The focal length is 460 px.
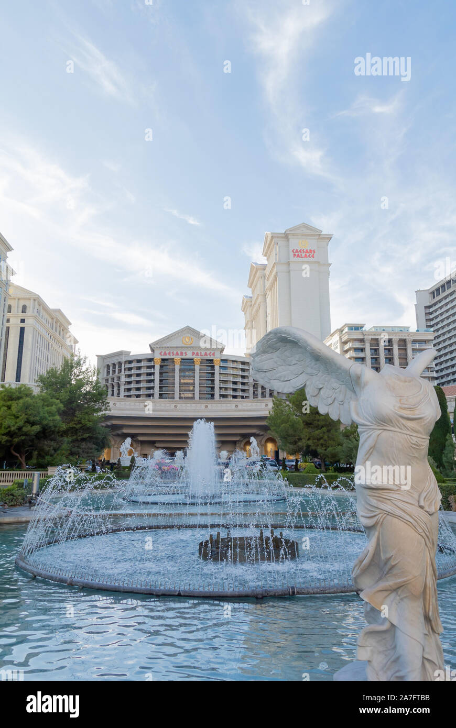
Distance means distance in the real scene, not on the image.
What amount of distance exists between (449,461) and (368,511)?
62.7ft

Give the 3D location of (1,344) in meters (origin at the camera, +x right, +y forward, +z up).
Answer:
(-34.98, 71.25, 2.95)

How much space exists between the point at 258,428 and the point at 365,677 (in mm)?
57100

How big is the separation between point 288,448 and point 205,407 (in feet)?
90.1

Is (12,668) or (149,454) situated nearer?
(12,668)

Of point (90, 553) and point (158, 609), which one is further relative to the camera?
point (90, 553)

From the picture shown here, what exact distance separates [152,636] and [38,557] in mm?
5387

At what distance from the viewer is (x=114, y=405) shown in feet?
177

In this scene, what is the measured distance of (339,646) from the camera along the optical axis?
16.5 feet

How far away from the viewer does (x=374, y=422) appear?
11.2 feet

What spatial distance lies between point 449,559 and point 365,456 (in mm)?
7627

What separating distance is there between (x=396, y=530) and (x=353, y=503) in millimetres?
17058

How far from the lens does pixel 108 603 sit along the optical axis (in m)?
6.57

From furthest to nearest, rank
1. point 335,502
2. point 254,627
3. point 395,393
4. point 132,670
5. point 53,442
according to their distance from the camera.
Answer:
point 53,442
point 335,502
point 254,627
point 132,670
point 395,393

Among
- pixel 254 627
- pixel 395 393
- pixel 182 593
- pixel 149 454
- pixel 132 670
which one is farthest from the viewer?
pixel 149 454

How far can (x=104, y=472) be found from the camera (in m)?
33.0

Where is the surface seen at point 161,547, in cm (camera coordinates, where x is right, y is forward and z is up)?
(-153, 1067, -423)

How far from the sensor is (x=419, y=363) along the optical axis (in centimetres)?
383

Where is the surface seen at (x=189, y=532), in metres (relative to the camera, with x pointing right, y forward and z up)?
(-1.07, 12.88, -4.70)

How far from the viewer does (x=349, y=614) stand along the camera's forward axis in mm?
6164

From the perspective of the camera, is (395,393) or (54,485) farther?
(54,485)

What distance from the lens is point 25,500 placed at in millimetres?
17609

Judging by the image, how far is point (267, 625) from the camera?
5719 mm
